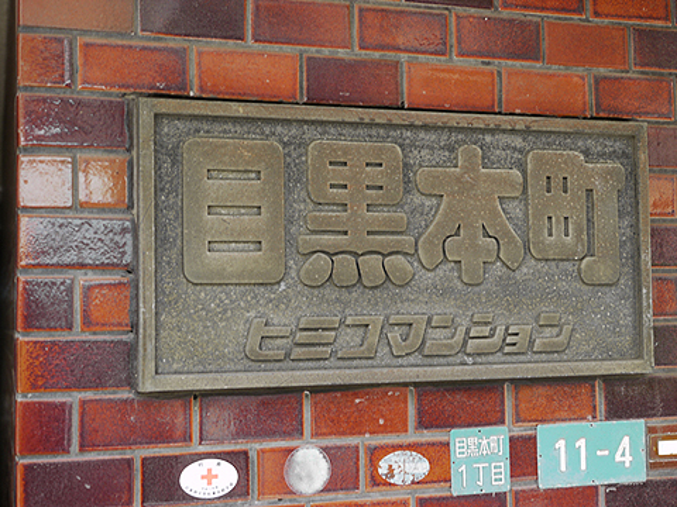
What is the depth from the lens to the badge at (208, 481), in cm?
83.1
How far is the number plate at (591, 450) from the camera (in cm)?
94.7
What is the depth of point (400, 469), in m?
0.884
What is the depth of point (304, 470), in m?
0.854
